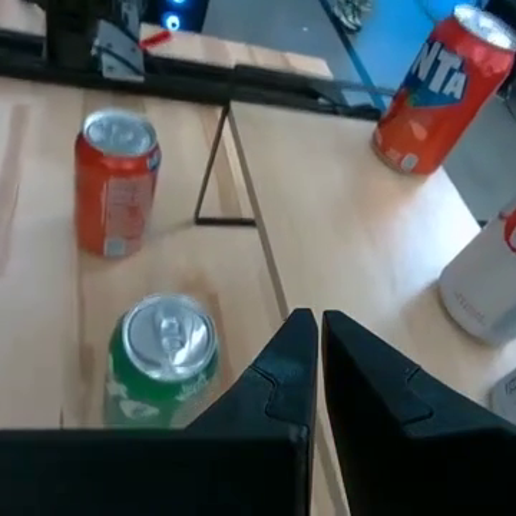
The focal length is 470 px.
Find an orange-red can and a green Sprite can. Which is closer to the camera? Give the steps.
Orange-red can: at (463, 63), depth ≈ 32.4 cm
Green Sprite can: at (164, 344), depth ≈ 25.7 cm
Depths: 25.7 < 32.4
Closer to the camera: green Sprite can
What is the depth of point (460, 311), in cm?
29.7
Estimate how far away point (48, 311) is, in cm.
37.4
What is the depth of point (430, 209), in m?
0.382
